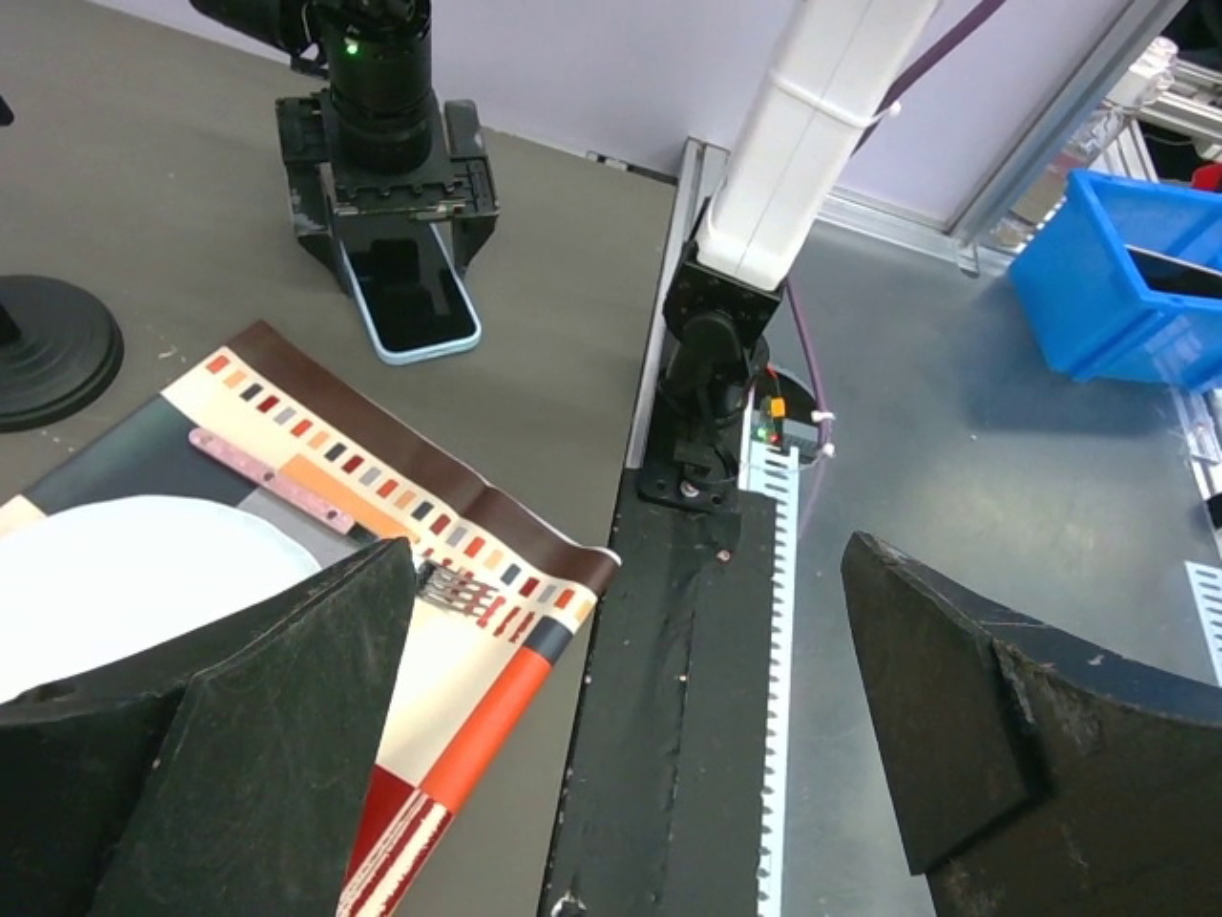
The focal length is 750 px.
[request] Work out which of the stand at pixel column 62, row 339 and the phone at pixel column 409, row 295 is closer to the camera.
[reply] the stand
[request] What's the phone at pixel column 409, row 295's width? No need to be exact. Spell it out.
[reply] eight centimetres
